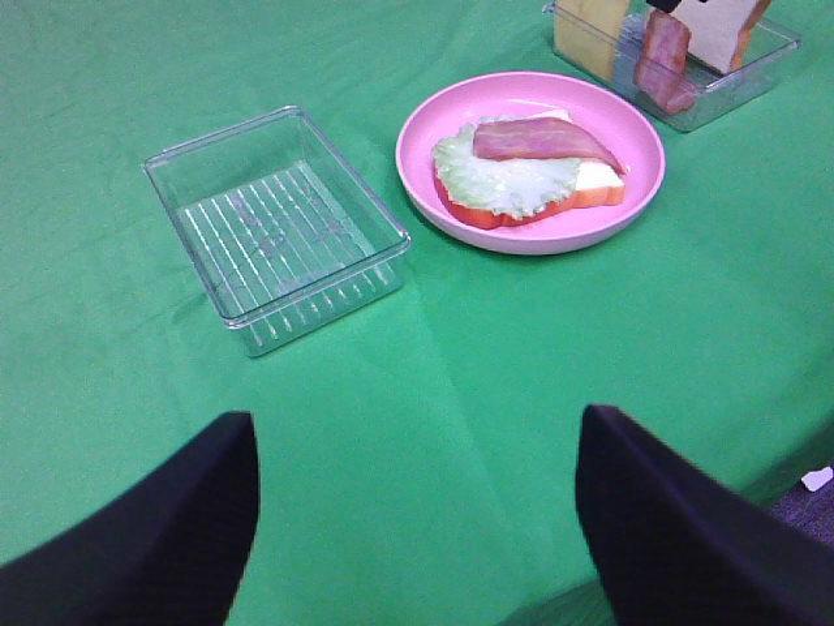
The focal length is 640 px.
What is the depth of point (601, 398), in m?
0.402
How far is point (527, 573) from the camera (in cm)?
33.7
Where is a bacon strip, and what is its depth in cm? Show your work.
Pixel: (531, 137)
Opposite edges: (475, 133), (603, 147)
Size in pixels = √((603 - 475)² + (147 - 133)²) = 129 px
Physical size ≈ 10.3 cm
Depth = focal length × physical size / size in pixels = 640 × 10.3 / 129 = 51.1 cm
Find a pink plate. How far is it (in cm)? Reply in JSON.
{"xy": [601, 111], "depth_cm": 55.8}
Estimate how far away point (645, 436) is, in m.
0.104
